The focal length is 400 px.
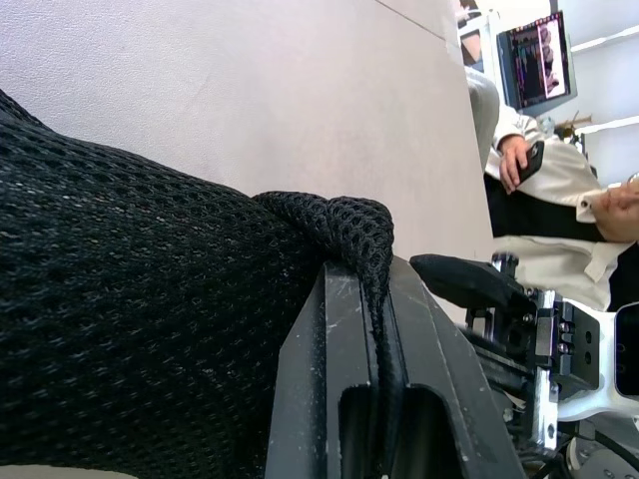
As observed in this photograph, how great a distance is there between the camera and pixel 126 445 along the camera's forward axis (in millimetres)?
75

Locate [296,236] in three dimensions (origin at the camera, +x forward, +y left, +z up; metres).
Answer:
(0.095, 0.006, 0.001)

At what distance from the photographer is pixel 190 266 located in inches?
3.08

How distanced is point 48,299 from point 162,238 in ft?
0.071

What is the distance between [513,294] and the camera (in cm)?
18.5

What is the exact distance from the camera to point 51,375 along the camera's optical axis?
6.3 centimetres

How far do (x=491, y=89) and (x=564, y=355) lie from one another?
2.104 ft

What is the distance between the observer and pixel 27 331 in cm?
6.1

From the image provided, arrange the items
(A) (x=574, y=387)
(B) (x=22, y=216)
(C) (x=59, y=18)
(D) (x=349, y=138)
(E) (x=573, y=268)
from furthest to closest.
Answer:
(E) (x=573, y=268), (D) (x=349, y=138), (A) (x=574, y=387), (C) (x=59, y=18), (B) (x=22, y=216)

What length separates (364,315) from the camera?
0.066 meters

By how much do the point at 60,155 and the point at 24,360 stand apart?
0.037 m

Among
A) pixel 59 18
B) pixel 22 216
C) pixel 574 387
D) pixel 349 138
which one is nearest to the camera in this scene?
pixel 22 216

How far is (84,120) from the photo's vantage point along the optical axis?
11.1 cm

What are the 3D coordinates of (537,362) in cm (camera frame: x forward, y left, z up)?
(17.7, -9.8, -5.5)

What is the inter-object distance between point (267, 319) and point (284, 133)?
0.125m

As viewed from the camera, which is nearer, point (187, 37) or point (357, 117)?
point (187, 37)

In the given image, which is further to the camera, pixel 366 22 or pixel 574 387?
pixel 366 22

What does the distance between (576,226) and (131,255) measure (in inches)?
42.88

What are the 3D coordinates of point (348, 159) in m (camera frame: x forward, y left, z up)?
(0.245, -0.018, 0.051)

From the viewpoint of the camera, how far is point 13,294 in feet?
0.200

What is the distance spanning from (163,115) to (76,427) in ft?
0.330

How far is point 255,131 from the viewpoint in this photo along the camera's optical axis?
0.173 m

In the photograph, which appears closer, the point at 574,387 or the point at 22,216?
the point at 22,216
